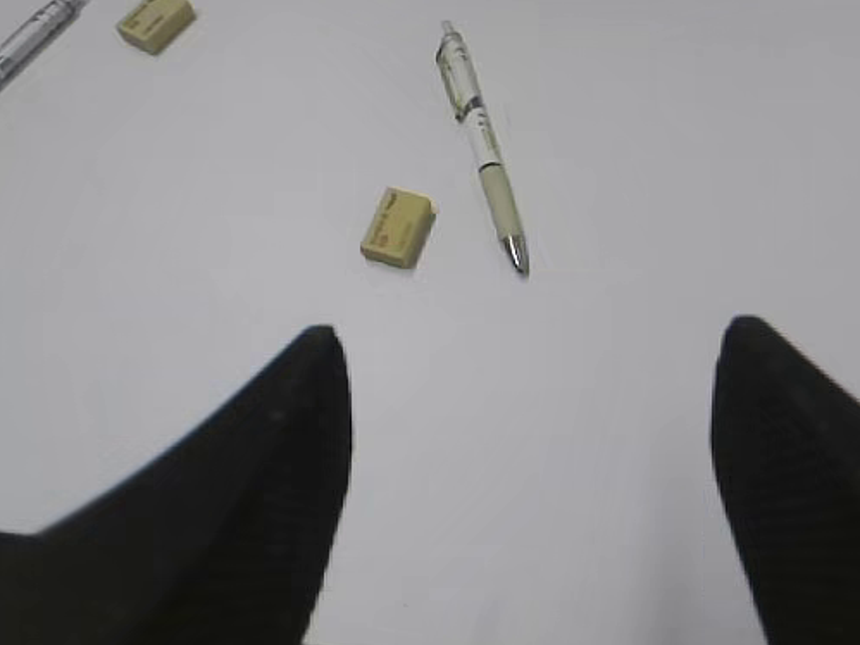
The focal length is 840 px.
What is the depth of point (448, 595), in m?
0.307
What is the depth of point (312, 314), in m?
0.361
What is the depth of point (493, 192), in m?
0.382
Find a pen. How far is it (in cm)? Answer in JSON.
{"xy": [483, 149], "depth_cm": 39.5}
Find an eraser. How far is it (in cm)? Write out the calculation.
Position in the image: (398, 225)
Edge pixels: (384, 263), (415, 193)
Apparent size = √((415 − 384)² + (263 − 193)²) = 77 px
True size ≈ 3.4 cm
Depth = focal length × true size / apparent size = 840 × 3.4 / 77 = 37.1 cm
